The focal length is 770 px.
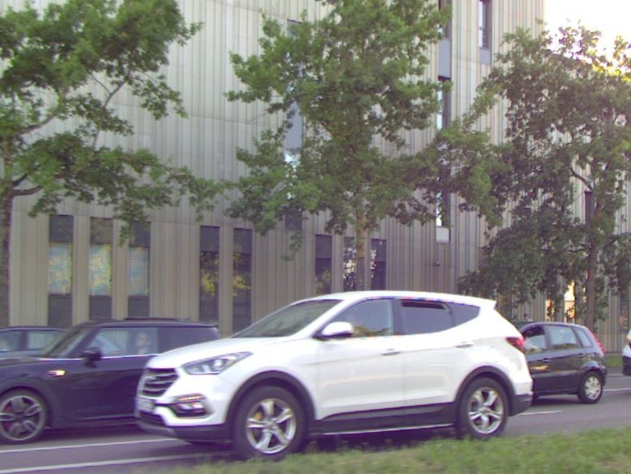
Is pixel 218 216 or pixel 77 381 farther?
pixel 218 216

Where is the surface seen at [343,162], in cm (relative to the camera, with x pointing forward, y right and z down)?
(2326, 84, -208)

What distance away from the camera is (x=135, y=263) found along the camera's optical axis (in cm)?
2682

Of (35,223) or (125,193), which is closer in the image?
(125,193)

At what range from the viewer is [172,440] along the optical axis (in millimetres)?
8170

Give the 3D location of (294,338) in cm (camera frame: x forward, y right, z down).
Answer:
(748, -21, 96)

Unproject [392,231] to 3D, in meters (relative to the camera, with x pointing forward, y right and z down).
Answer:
(32.13, 3.20, -0.18)

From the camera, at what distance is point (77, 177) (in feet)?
71.5

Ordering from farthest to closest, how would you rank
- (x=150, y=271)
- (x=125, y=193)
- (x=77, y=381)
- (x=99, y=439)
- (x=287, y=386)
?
1. (x=150, y=271)
2. (x=125, y=193)
3. (x=77, y=381)
4. (x=99, y=439)
5. (x=287, y=386)

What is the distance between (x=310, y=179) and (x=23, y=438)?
14.5 metres

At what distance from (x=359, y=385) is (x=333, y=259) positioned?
74.7 feet

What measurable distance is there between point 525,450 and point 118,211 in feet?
56.5

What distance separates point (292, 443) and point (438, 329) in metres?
2.03

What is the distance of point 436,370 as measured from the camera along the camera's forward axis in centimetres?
830

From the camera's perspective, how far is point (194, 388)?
703 centimetres

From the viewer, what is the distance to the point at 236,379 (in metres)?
7.16

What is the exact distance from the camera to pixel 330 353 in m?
7.63

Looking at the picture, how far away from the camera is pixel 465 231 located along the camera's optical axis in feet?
112

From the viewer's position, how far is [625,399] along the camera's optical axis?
1270 centimetres

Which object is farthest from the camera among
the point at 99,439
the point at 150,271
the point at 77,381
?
the point at 150,271

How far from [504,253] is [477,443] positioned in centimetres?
1955

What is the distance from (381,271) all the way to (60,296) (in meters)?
12.8

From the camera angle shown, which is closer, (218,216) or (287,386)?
(287,386)
